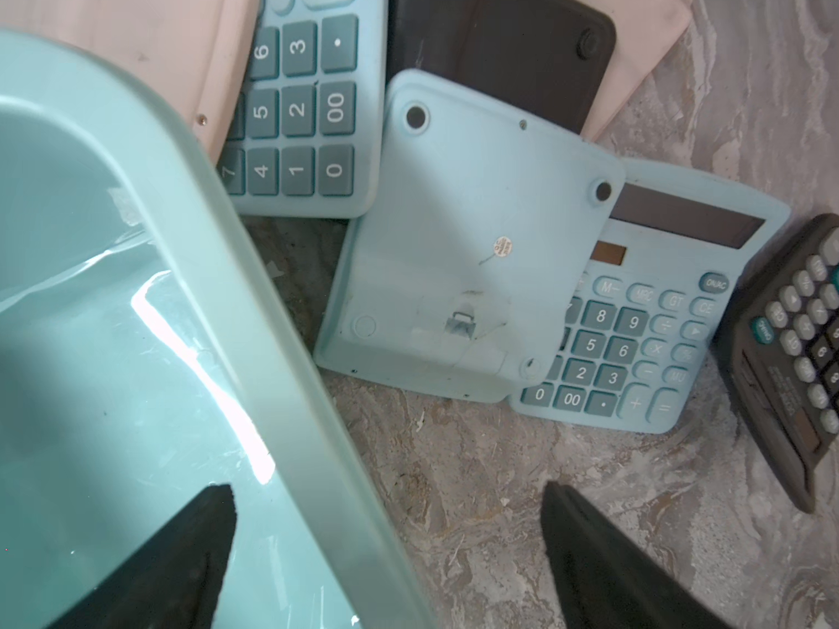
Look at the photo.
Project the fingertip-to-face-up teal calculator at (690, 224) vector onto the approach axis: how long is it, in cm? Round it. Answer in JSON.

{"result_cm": 14}

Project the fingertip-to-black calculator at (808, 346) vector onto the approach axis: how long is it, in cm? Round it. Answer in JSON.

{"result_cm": 14}

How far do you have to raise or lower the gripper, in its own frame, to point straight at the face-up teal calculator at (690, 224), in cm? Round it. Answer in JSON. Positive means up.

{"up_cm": 3}

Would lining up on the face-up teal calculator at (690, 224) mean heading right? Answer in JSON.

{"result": true}

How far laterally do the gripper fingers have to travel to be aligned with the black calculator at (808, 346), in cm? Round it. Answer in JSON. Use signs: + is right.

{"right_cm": 27}

